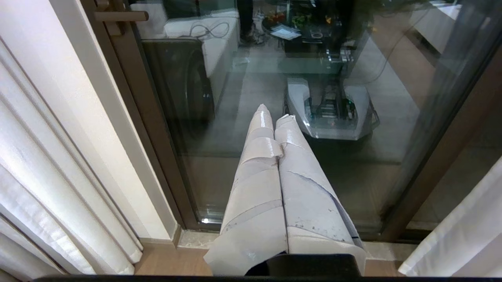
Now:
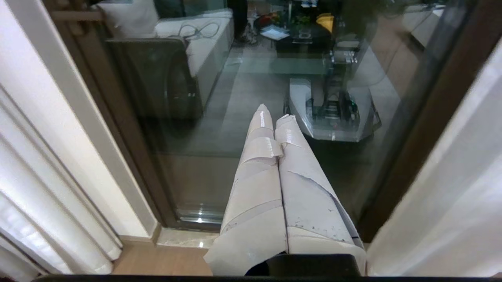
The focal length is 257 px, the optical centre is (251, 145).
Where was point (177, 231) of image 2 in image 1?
[197, 233]
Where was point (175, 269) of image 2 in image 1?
[197, 270]
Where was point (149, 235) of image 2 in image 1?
[170, 238]
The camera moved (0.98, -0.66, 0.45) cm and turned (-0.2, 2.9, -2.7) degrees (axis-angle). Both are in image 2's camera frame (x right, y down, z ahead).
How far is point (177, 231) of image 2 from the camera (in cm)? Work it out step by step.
Same point in image 1: (197, 233)
Lens distortion: small
Without the rotation = (197, 233) rotated by (0.2, -2.9, 2.7) degrees = (179, 230)
Disparity in x = 179 - 177 = 2 px, too small to triangulate
Depth by eye ~ 117.3 cm
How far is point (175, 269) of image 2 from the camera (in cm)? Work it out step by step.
Same point in image 1: (197, 270)
Lens distortion: small
Without the rotation = (197, 270) rotated by (0.2, -2.9, 2.7) degrees = (177, 267)
Disparity in x = 177 - 175 = 2 px, too small to triangulate
Depth by eye ~ 111.1 cm
